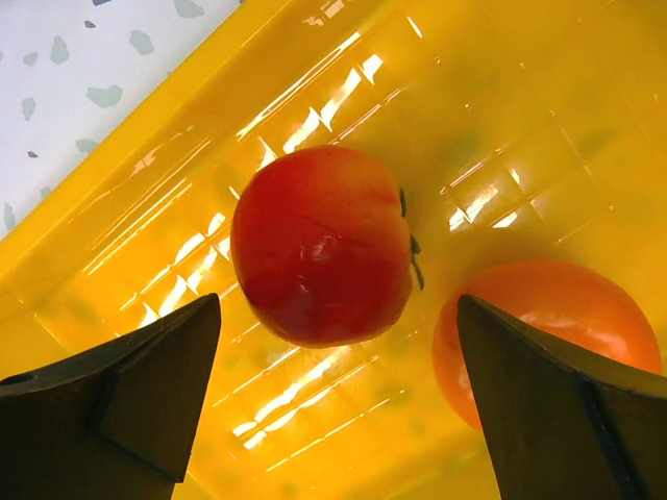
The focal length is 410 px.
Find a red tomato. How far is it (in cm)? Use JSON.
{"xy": [320, 258], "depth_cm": 12.9}
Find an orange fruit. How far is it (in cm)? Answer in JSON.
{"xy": [573, 302], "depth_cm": 15.0}
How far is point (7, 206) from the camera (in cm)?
21.8
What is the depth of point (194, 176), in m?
0.20
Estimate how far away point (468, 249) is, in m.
0.20
